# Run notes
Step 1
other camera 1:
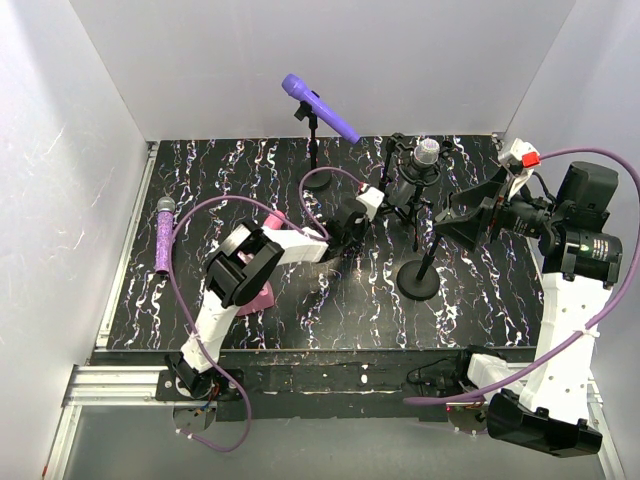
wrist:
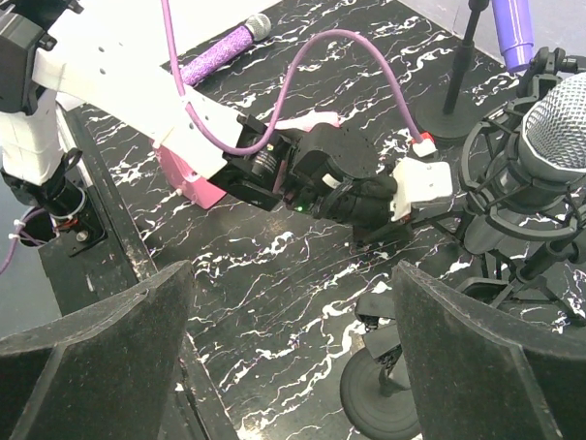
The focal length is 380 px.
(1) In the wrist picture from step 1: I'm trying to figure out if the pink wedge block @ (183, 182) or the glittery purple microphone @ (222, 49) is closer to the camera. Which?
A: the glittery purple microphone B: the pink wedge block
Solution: B
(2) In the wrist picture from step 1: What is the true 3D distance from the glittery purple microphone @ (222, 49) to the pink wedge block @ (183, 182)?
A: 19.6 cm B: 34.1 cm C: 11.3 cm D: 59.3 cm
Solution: B
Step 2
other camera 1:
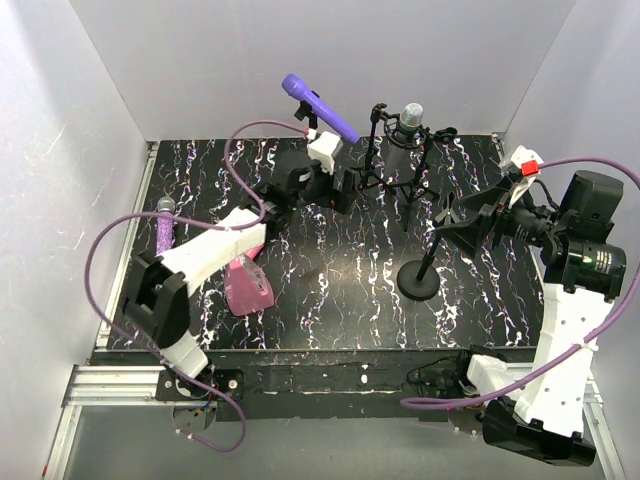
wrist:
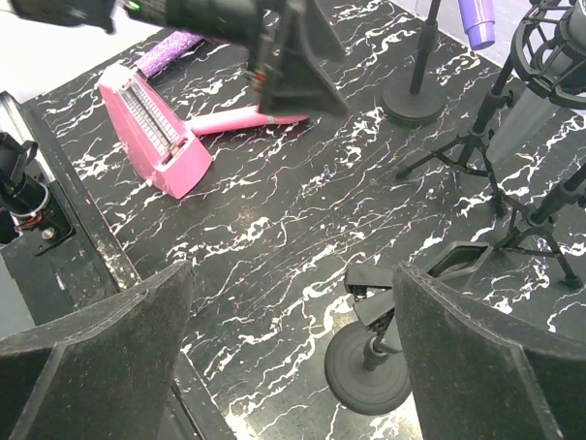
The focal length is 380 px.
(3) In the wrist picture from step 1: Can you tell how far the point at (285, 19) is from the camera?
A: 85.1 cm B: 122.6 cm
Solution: A
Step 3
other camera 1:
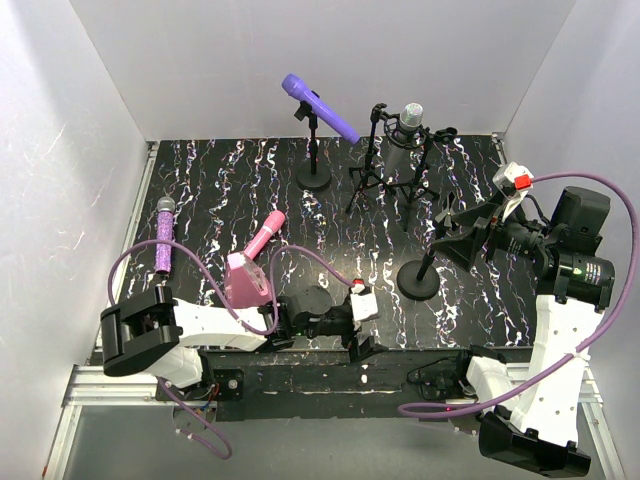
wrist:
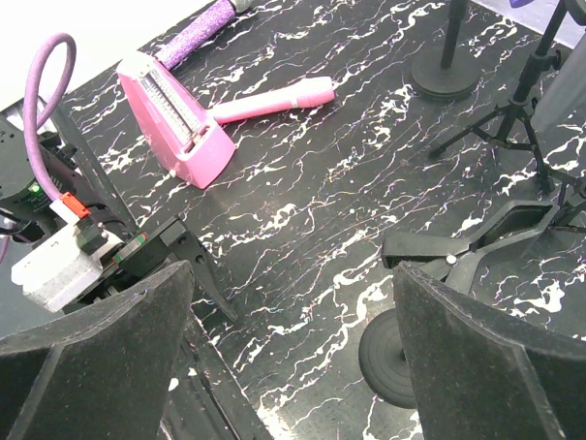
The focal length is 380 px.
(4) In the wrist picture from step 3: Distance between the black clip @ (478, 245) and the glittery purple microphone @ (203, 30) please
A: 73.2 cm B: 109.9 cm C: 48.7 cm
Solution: A
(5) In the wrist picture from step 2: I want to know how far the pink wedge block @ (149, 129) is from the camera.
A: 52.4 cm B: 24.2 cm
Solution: A
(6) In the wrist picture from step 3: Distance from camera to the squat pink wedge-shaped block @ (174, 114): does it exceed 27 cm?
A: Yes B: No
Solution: A
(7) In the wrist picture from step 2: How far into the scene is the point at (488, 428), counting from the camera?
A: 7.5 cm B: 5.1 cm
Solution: A
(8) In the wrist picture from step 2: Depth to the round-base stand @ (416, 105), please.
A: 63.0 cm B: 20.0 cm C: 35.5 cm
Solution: A
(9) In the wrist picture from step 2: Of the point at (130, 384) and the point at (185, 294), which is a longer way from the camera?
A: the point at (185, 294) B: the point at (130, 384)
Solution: A
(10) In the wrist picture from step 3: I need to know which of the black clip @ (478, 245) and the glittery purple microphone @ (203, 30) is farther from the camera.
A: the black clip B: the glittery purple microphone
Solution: B
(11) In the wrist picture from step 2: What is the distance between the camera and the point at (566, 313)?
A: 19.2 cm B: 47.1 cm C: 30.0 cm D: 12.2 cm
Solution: B
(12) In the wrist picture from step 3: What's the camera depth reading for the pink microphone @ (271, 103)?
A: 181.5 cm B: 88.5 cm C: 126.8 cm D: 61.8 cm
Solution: D
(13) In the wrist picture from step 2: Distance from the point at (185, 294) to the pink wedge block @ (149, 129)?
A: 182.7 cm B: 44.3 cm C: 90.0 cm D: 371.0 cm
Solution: B
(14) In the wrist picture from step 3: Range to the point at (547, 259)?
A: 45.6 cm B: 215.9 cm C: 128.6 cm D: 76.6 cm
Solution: A
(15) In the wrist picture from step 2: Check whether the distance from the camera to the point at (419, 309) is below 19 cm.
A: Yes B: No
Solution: A
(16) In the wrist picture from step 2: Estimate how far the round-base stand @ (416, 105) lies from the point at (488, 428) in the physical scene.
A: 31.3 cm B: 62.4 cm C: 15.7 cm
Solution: B
